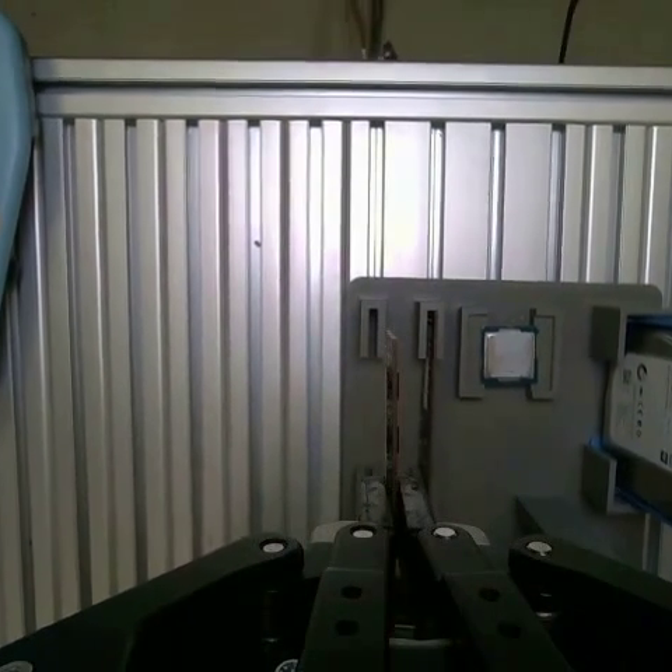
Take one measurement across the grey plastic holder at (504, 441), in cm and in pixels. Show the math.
Actual size ≈ 16.5 cm
Edges: (496, 530), (503, 282)
Apparent size = √((503 - 496)² + (530 - 282)²) = 248 px
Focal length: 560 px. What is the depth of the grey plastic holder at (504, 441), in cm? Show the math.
Distance from the camera = focal length × actual size / apparent size = 560 × 16.5 / 248 = 37.3 cm
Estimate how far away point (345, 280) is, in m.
0.363
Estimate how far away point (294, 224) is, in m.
0.360
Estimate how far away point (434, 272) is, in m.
0.362
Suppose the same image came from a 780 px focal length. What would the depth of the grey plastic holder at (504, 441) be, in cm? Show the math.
Distance from the camera = focal length × actual size / apparent size = 780 × 16.5 / 248 = 51.9 cm
